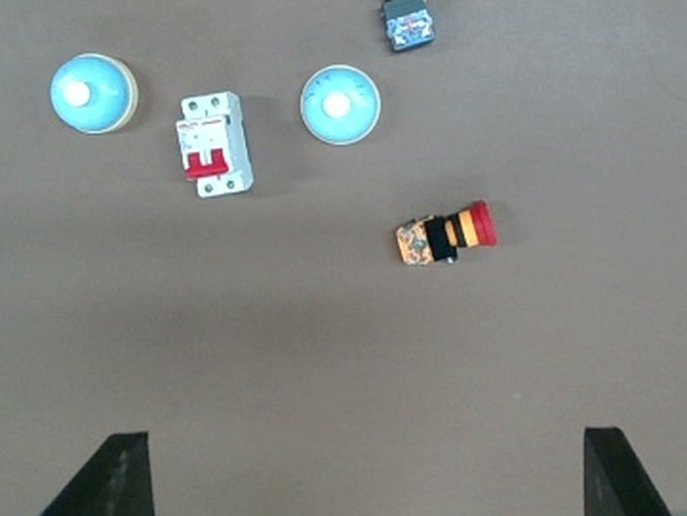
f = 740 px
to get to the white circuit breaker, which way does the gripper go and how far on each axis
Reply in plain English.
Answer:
Relative to the jaws and in their own frame, the white circuit breaker is 134 millimetres to the left, 31 millimetres up and 385 millimetres forward.
